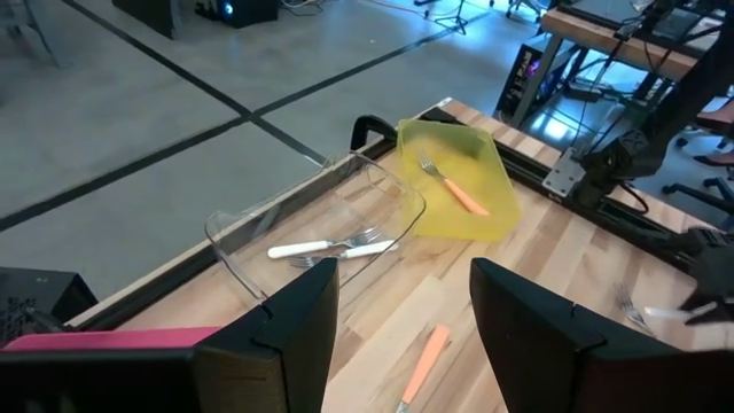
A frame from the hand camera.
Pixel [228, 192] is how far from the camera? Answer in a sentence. Pixel [228, 192] sits about 1.77 m away.
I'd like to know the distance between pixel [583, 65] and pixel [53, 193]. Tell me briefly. roughly 3.28 m
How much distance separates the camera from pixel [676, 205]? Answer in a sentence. Its depth is about 2.20 m.
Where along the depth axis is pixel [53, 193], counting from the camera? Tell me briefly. 1.61 m.
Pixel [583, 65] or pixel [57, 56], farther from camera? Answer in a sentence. The farther one is pixel [583, 65].
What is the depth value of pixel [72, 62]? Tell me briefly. Around 2.36 m.
